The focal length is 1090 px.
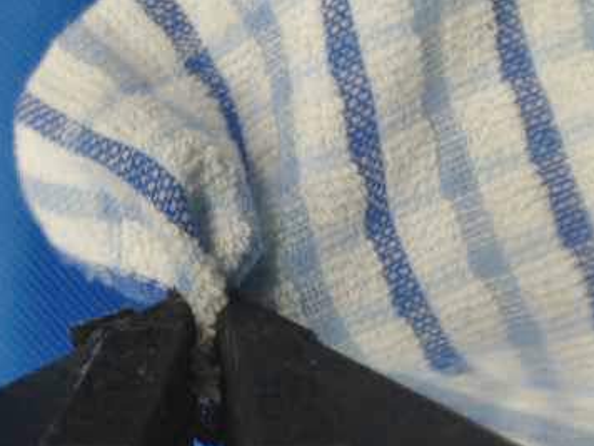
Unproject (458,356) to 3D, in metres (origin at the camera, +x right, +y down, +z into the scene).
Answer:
(0.028, 0.023, 0.189)

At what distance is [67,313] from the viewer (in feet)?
0.66

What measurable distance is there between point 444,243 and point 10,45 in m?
0.09

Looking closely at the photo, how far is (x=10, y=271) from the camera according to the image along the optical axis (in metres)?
0.20

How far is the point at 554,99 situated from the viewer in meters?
0.19

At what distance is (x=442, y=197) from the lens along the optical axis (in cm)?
18.6

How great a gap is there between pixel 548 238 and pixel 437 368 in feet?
0.10

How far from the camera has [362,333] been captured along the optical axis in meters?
0.18

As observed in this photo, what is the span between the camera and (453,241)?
187 millimetres

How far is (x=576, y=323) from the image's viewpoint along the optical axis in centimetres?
19.0

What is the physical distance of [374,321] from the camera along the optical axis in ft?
0.61

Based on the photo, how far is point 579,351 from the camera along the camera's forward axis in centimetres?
19.1

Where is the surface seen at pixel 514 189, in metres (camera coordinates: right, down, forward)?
(0.037, -0.006, 0.187)

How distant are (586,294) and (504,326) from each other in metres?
0.01

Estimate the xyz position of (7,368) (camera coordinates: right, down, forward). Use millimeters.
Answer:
(-54, 27, 199)
